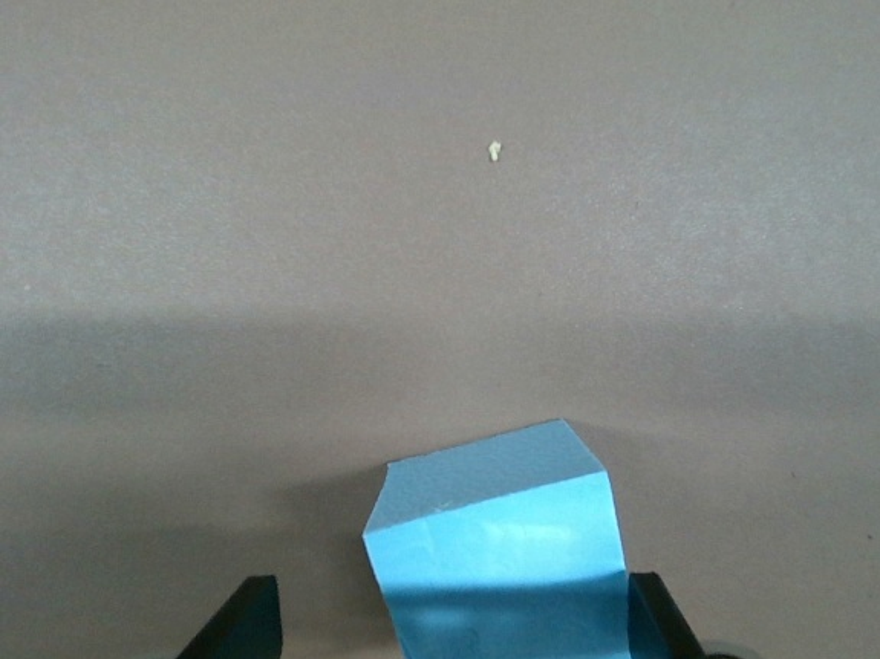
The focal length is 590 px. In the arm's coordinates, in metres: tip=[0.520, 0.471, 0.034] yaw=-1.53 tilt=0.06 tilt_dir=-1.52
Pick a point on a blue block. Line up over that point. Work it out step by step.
Blue block: at (492, 535)
Going straight down, the gripper lands at: (454, 584)
Gap right in the image ~ 0.010 m
Gap up in the image ~ 0.024 m
Image right, in the arm's axes = (cos(yaw), sin(yaw)) = (cos(-1.53), sin(-1.53)) = (0.041, -0.999)
Image up, in the arm's axes = (-sin(yaw), cos(yaw)) = (0.999, 0.041)
Move = gap right * image right + gap up * image up = 0.010 * (0.041, -0.999) + 0.024 * (0.999, 0.041) = (0.024, -0.009) m
Goal = tip + move = (0.520, 0.471) + (0.024, -0.009) = (0.544, 0.462) m
Distance to move = sqrt(0.024**2 + (-0.009)**2) = 0.026 m
Lined up to begin with (within 0.02 m)? 0.026 >= 0.02, so no
